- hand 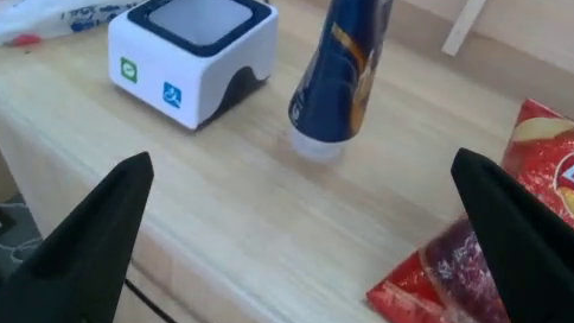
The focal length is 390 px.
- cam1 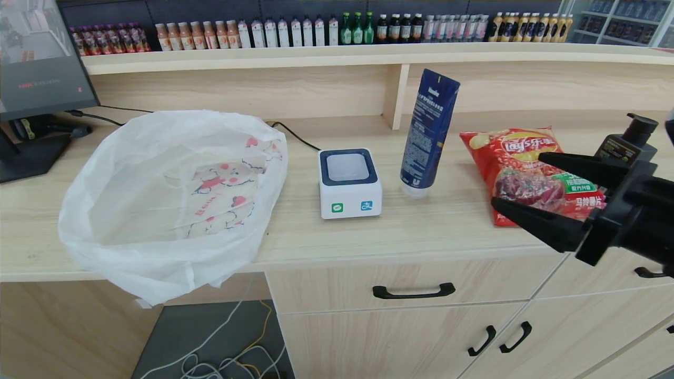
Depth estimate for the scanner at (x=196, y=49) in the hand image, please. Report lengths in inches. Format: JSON {"estimate_in": 11.0}
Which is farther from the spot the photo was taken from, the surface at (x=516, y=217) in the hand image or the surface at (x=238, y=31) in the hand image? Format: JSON {"estimate": "surface at (x=238, y=31) in the hand image"}
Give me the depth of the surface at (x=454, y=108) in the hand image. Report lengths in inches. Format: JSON {"estimate_in": 15.5}
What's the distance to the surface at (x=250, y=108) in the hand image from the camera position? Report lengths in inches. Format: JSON {"estimate_in": 13.5}
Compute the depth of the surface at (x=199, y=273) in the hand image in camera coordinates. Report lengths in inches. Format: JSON {"estimate_in": 9.4}
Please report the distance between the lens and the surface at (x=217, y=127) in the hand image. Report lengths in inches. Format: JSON {"estimate_in": 12.6}
